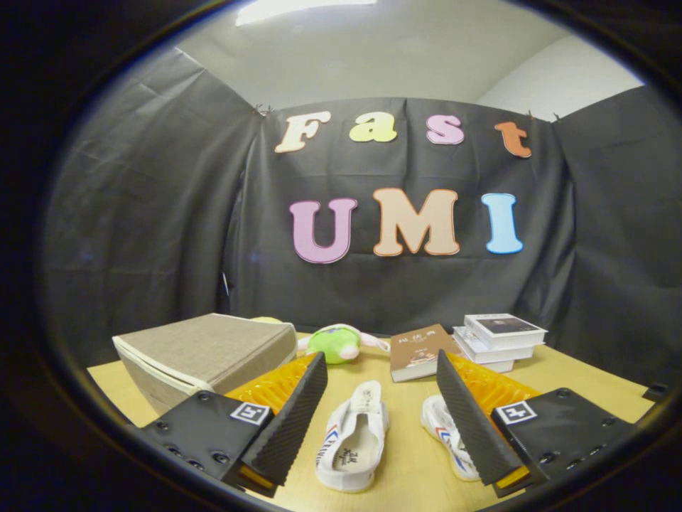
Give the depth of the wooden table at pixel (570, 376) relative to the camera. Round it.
Approximately 11 in.
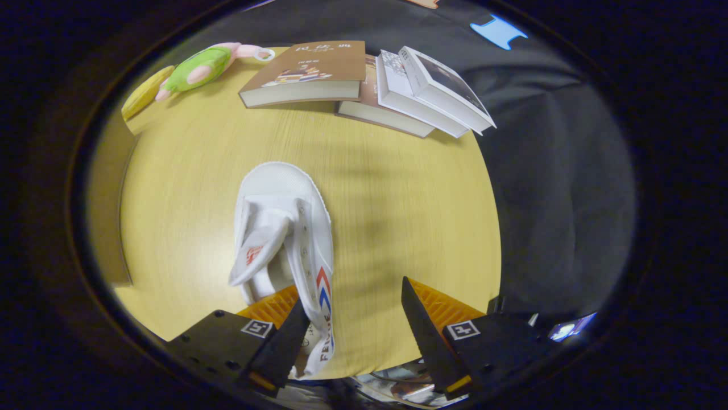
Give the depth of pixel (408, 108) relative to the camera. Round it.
Approximately 10 in.
